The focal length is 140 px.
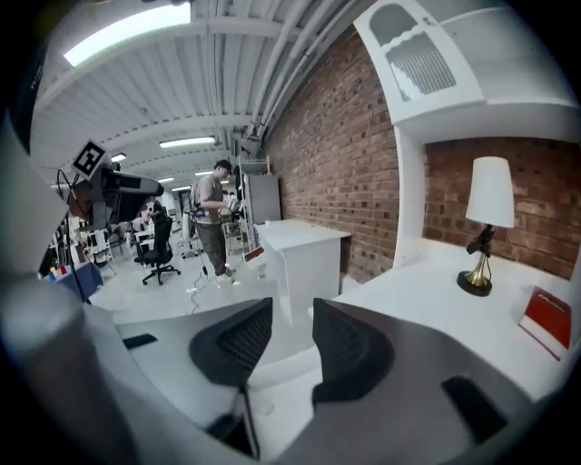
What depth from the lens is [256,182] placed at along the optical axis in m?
2.20

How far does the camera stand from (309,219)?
1.65m

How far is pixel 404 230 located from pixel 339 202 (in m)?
0.75

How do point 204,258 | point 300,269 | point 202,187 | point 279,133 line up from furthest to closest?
point 204,258 → point 279,133 → point 202,187 → point 300,269

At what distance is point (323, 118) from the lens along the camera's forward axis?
104.9cm

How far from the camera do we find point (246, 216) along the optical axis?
2683 mm

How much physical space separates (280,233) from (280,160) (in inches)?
63.17

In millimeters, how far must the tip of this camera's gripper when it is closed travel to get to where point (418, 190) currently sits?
641

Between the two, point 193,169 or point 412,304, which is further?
point 193,169

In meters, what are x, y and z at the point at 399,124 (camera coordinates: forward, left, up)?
(0.314, -0.353, 0.358)

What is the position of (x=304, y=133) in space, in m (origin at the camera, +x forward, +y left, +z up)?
(1.397, -0.136, 1.156)

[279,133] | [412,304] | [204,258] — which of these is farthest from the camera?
[204,258]

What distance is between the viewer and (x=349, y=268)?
1.11 meters

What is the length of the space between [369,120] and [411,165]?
1.840 ft

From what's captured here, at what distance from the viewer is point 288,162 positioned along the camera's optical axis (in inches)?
76.82

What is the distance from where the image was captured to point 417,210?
0.44 metres

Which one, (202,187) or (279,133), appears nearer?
(202,187)

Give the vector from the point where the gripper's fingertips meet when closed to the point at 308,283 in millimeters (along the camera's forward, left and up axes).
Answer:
(880, -121, -323)

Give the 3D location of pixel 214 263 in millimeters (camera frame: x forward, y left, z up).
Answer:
(1757, 1094, -427)

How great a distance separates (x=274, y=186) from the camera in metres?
2.33

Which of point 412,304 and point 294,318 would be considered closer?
point 412,304

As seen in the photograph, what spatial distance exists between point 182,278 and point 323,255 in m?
2.34

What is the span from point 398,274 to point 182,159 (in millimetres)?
5962

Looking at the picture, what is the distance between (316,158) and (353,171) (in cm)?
53.6

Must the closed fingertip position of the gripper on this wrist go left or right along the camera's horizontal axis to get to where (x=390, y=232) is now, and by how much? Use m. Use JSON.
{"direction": "right", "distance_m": 0.591}

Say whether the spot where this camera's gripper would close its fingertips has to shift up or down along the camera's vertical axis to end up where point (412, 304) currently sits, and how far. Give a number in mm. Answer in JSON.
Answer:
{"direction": "down", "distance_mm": 128}

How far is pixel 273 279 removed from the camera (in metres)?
1.85
